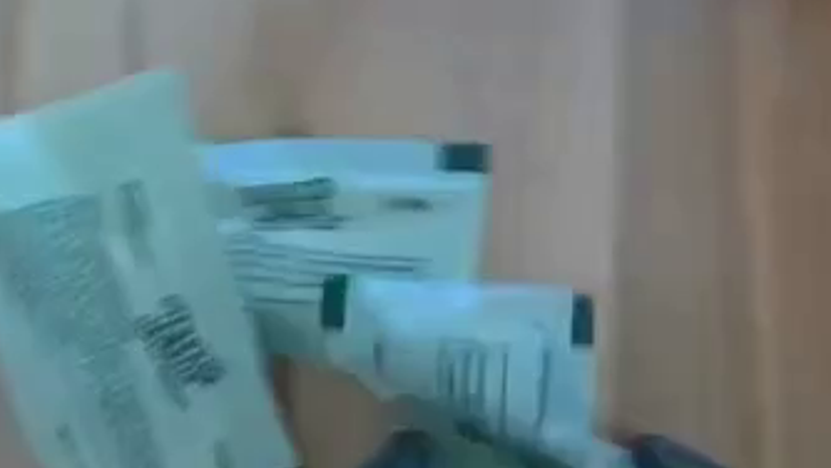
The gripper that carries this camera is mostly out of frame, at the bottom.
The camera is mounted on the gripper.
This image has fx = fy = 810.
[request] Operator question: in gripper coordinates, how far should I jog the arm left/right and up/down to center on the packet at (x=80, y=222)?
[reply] left: 0.06m, then up: 0.03m
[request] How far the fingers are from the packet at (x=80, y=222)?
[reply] 0.07m
